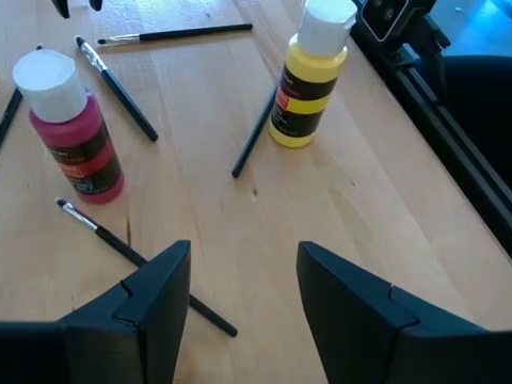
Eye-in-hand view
<question>Report the distance the white cap @ (45, 73) lies ahead of the fingertips along the gripper's heading. Use centimetres. Just the number.</question>
<answer>6.3</answer>
<question>what sideways move puts the gripper in line with the tall pink bottle in centimetres? Just the number. Positive means right.</question>
<answer>-7.9</answer>
<question>Estimate the left/right move needed to align the gripper with the white cap @ (45, 73). Use centimetres. Just the number. Use signs: + is right.</question>
<answer>-8.3</answer>
<question>Checking: how far is the tall pink bottle from my camera right now in centimetres? Just the number.</question>
<answer>16.3</answer>
<question>In the wrist image, what vertical offset does the white cap @ (45, 73) have from the end effector's pointing axis in centimetres? Just the number. Positive means up.</question>
<answer>+5.4</answer>
